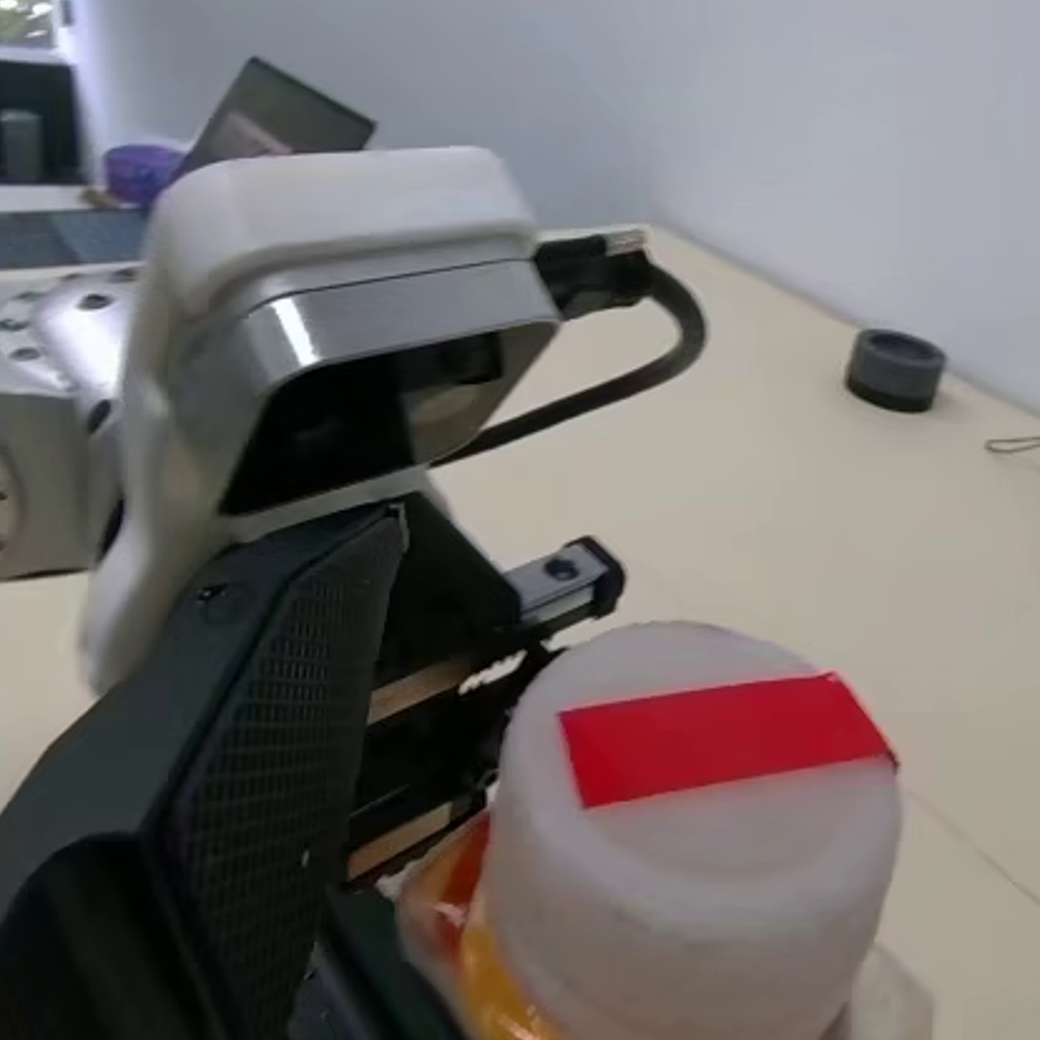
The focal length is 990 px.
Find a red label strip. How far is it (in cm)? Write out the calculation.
Pixel: (714, 734)
Edges: (571, 759), (864, 715)
Size in pixels = sqrt((864 - 571)**2 + (759 - 715)**2) = 296 px
Actual size ~ 3.4 cm
Depth = focal length * actual size / size in pixels = 990 * 3.4 / 296 = 11.4 cm
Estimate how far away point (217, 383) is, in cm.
11.9
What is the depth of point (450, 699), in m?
0.166
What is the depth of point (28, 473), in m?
0.193
